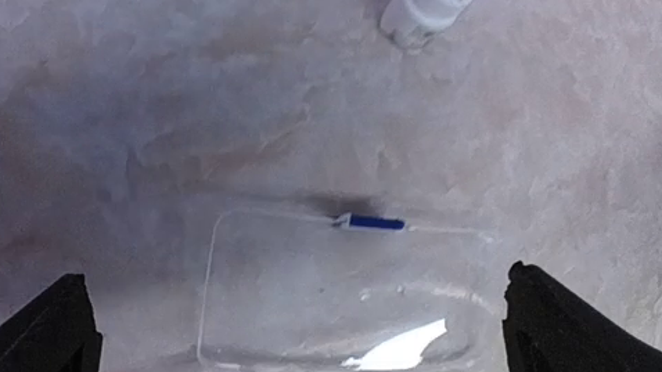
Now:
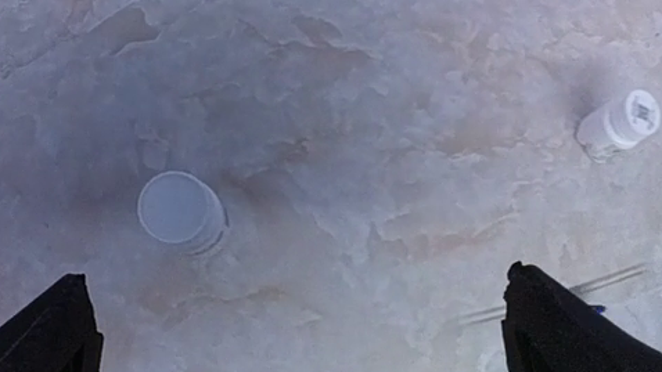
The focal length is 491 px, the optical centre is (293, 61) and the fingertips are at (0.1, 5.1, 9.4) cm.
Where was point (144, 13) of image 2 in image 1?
out of view
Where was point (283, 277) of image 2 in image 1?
[36, 223]
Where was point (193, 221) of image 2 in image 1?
out of view
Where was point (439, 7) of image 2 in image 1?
out of view
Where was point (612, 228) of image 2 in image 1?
[442, 129]
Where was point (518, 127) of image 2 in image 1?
[304, 21]
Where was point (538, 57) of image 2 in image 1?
out of view
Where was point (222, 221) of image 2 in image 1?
out of view
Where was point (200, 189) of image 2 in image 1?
out of view
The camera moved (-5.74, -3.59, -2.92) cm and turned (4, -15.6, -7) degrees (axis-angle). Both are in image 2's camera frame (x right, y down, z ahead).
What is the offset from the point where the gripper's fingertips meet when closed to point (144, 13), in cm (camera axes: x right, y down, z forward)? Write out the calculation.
In image 1: out of view, so can't triangulate
Depth ≈ 28.2 cm
Right of the camera ≈ -8.9 cm
Down from the camera ≈ -2.9 cm
Offset = (right, down, depth) - fingertips = (-8.9, -2.9, 28.2) - (0.1, 5.1, 9.4) = (-9.0, -8.0, 18.8) cm
Between the fingers? no
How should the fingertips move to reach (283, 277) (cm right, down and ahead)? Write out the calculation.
In image 1: (36, 223)
Lens distortion: too large to triangulate
Depth ≈ 21.9 cm
Right of the camera ≈ -0.5 cm
Down from the camera ≈ 10.3 cm
Offset = (right, down, depth) - fingertips = (-0.5, 10.3, 21.9) - (0.1, 5.1, 9.4) = (-0.6, 5.2, 12.5) cm
Between the fingers? no
